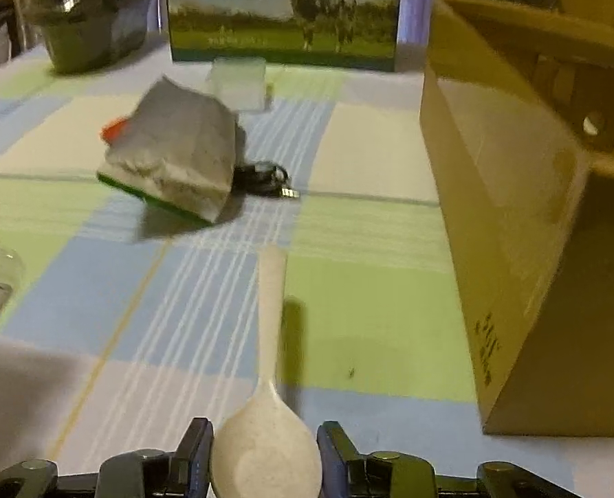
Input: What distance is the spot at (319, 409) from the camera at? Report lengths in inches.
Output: 8.5 in
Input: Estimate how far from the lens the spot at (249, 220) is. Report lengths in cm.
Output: 33.3 cm
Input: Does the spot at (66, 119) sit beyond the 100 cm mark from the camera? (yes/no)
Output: no
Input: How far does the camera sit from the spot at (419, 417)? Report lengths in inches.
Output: 8.4 in
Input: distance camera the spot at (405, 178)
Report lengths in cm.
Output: 38.5 cm
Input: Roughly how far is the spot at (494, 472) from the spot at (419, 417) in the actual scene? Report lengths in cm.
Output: 13.6 cm
